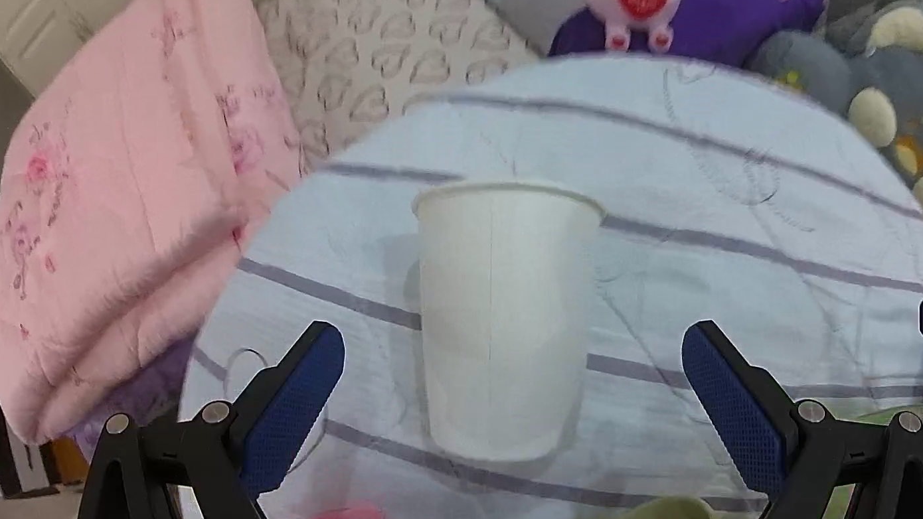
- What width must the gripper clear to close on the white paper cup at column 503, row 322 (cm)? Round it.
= 6
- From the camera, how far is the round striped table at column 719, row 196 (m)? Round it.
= 0.20
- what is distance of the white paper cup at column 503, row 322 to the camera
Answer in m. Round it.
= 0.12
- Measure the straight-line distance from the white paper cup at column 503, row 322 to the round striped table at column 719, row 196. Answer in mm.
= 144
